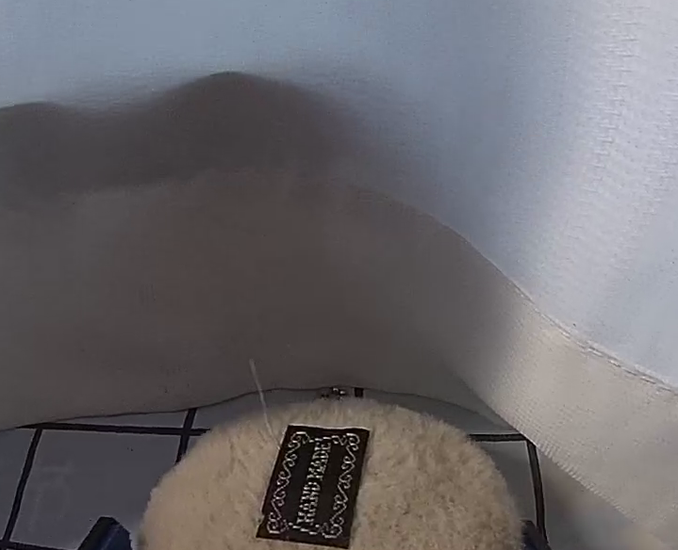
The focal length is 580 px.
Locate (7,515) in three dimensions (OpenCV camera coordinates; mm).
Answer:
(-97, 67, 138)

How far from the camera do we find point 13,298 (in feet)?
0.383

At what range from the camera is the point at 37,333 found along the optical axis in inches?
4.90

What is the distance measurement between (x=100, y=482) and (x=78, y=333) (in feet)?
0.140

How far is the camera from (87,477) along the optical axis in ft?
0.460

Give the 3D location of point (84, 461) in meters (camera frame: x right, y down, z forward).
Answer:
(-0.071, 0.050, 0.143)

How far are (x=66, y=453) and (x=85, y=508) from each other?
17 mm

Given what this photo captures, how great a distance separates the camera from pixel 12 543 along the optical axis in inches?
5.50

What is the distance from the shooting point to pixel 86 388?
14.0 centimetres

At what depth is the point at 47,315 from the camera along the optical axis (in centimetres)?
12.3

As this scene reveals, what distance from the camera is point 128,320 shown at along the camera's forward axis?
134 mm

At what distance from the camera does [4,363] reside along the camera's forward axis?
12.5 cm

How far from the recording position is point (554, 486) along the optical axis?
161 millimetres

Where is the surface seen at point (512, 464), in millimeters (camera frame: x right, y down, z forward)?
(54, 57, 166)

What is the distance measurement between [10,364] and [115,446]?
39mm
